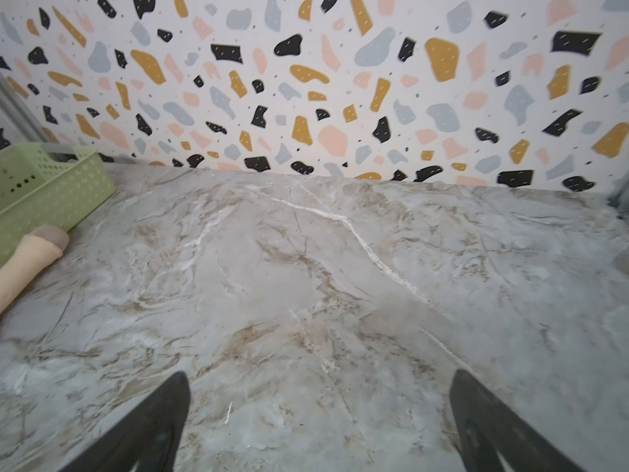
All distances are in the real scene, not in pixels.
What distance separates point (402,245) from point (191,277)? 30.6 centimeters.
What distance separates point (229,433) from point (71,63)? 66.0 centimeters.
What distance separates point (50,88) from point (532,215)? 92.7 centimeters.
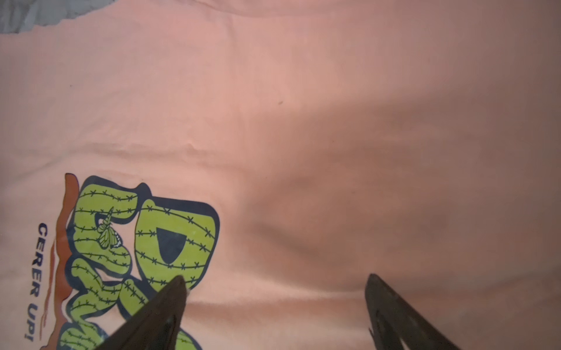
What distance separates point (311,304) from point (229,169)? 9.1 centimeters.
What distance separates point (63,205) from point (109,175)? 6.7 centimeters.
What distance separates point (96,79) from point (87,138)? 5.3 centimeters.
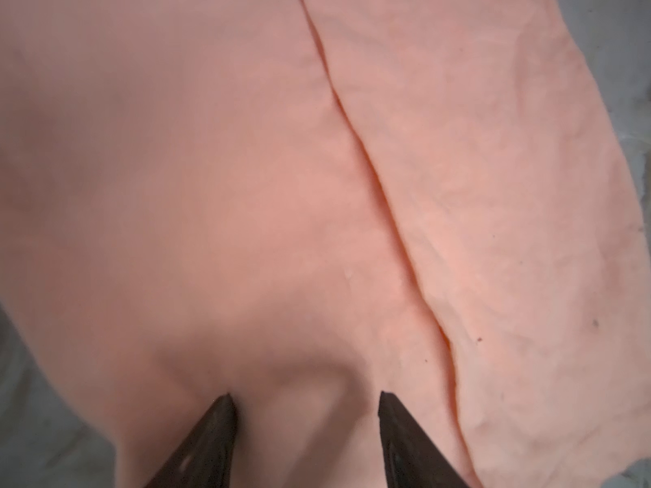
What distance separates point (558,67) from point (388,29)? 9.3 centimeters.
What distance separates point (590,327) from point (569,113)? 9.9 centimeters.
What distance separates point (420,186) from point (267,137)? 6.5 centimeters.
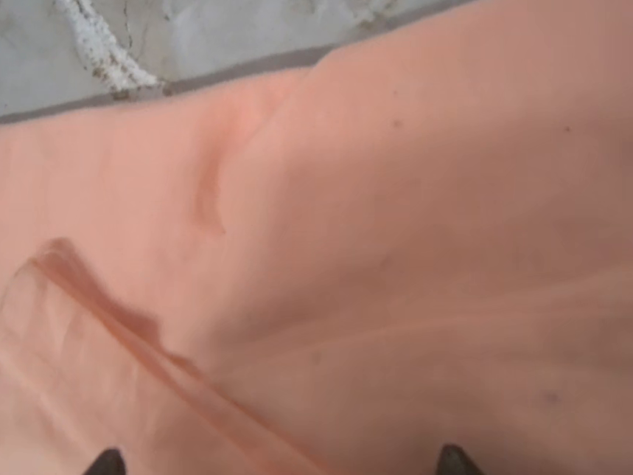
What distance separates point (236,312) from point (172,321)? 1.7 centimeters.
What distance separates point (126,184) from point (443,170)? 8.1 centimeters.
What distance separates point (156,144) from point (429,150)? 7.0 centimeters.
